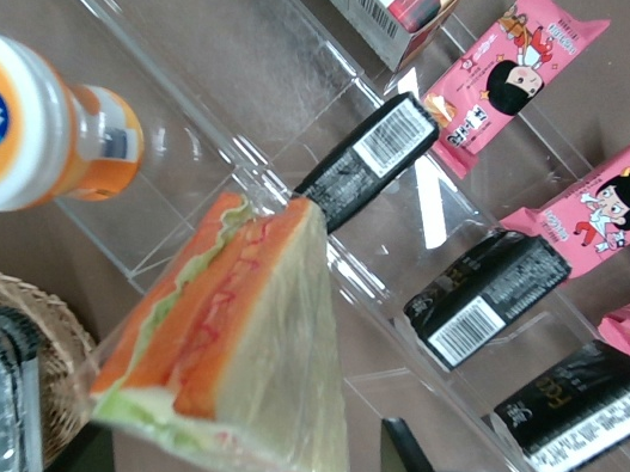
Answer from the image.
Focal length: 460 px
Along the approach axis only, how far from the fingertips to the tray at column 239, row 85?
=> 211 mm ahead.
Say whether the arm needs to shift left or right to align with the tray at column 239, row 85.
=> Pretty sure it's left.
